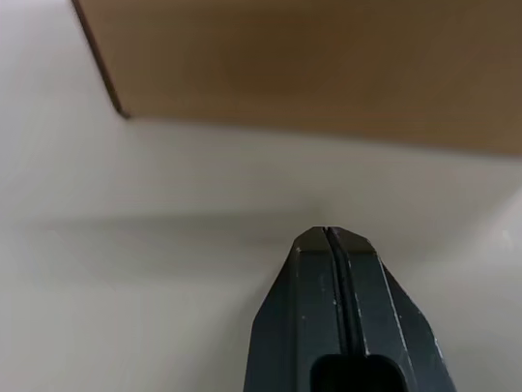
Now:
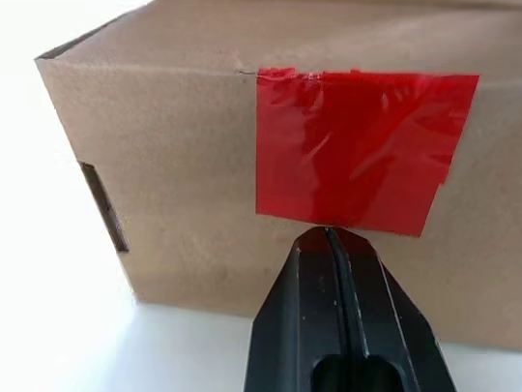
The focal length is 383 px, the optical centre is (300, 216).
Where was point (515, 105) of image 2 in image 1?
out of view
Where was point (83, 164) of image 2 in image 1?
out of view
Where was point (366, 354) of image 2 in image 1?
on the gripper
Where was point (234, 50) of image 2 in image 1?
out of view
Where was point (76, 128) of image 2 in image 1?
out of view
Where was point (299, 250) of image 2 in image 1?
on the gripper
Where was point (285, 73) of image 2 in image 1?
out of view
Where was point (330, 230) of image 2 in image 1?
on the gripper
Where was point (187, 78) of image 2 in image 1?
out of view
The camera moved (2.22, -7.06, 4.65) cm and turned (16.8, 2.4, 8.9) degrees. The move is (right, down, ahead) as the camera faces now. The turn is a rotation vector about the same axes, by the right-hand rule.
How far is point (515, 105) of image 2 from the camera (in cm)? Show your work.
Match in image 1: out of view, so can't triangulate
Depth ≈ 6.9 cm
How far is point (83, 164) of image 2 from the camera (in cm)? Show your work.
Match in image 1: out of view, so can't triangulate
Depth ≈ 9.1 cm
